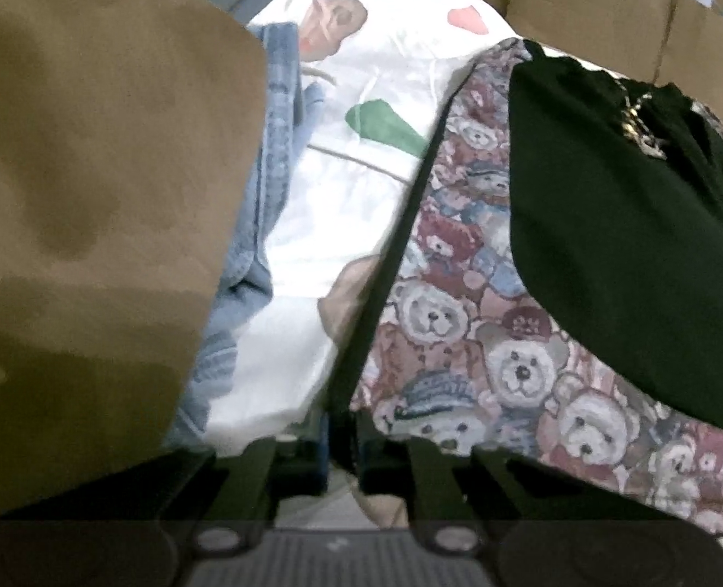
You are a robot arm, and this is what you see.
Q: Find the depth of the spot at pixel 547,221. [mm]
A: 238 millimetres
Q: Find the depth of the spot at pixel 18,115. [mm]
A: 59 millimetres
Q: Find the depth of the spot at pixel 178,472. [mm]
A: 75 millimetres
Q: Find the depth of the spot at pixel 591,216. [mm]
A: 242 millimetres
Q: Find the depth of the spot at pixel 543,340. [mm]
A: 188 millimetres
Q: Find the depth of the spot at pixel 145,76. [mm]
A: 82 millimetres
